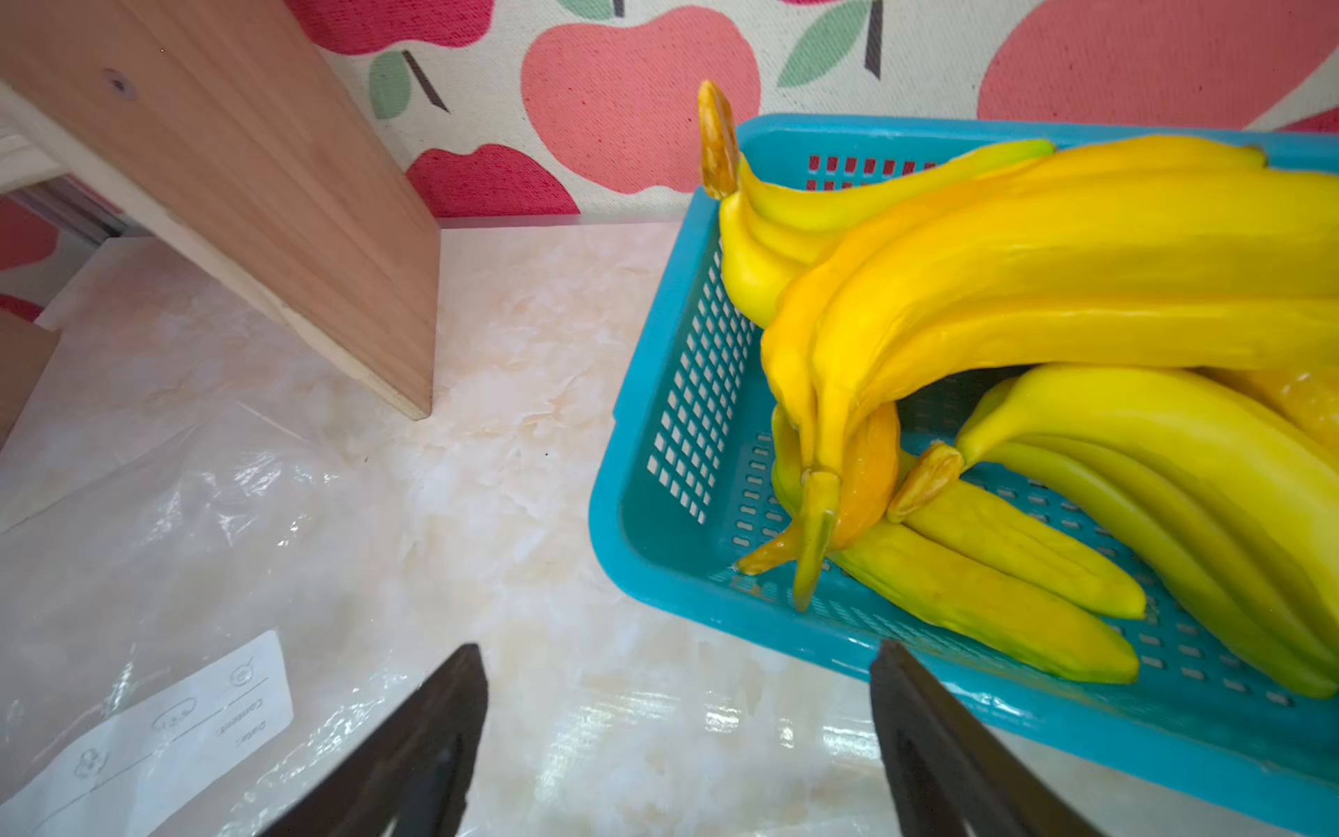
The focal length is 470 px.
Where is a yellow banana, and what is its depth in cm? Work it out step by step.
Position in the image: (950, 591)
Edge pixels: (975, 638), (1005, 574)
Size in pixels = √((1005 − 975)² + (638 − 574)²) = 71 px
Physical size ≈ 2.9 cm
Distance = focal length × physical size / size in pixels = 470 × 2.9 / 71 = 19.2 cm
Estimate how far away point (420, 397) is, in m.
0.34
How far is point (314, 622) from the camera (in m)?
0.29
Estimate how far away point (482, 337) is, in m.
0.38
